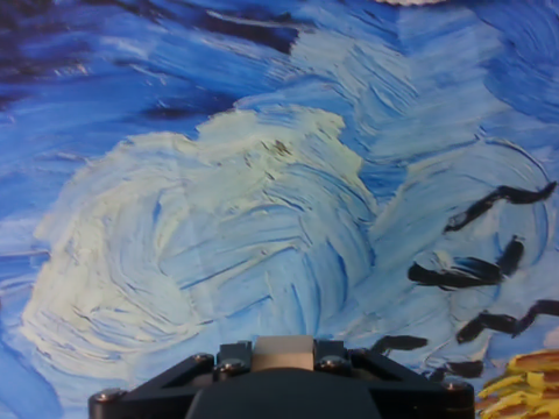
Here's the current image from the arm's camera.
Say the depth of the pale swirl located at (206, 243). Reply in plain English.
From the look of it, the pale swirl located at (206, 243) is 12.6 in from the camera.
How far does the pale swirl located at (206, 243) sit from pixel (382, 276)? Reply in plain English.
From pixel (382, 276) to the pale swirl located at (206, 243) it is 4.3 in.
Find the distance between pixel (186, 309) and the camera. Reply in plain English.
From where the picture was taken, pixel (186, 309) is about 12.7 in away.
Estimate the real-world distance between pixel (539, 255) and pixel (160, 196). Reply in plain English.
A string stretched from pixel (539, 255) to pixel (160, 196) would measure 9.2 in.
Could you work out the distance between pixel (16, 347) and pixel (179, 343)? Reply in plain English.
A string stretched from pixel (16, 347) to pixel (179, 343) would measure 3.9 in.
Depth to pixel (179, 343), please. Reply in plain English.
From where the picture was taken, pixel (179, 343) is about 12.8 in away.
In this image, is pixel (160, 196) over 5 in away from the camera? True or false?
true
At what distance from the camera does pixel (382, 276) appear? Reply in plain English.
The z-distance from the camera to pixel (382, 276) is 12.6 in.
